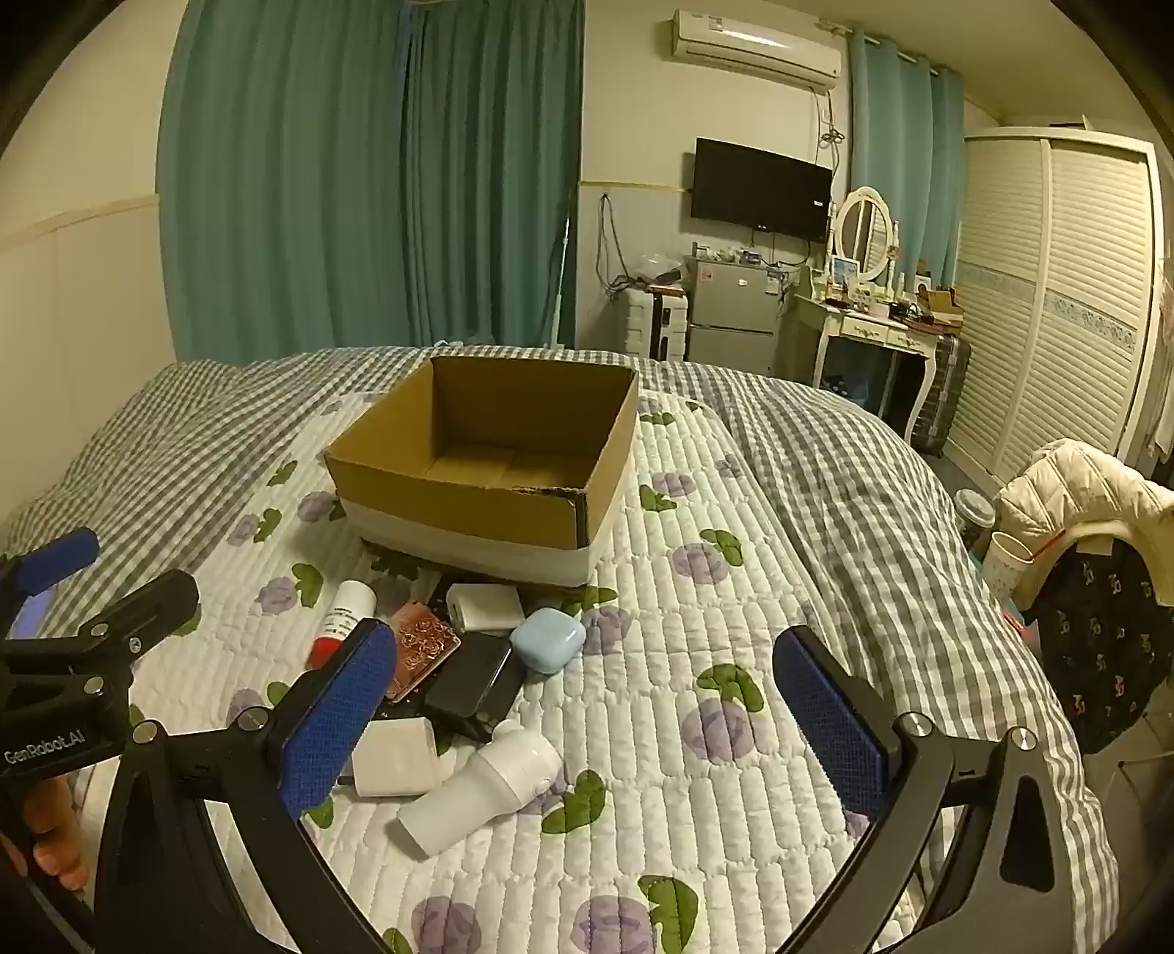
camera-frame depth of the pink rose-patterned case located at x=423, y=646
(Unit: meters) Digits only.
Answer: 0.286
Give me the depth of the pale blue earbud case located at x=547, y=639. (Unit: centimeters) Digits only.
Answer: 30.6
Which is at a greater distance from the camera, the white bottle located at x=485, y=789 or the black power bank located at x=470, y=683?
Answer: black power bank
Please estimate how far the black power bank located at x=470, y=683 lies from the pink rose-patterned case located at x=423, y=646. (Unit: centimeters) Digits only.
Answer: 4.7
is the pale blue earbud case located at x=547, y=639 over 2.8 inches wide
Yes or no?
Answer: no
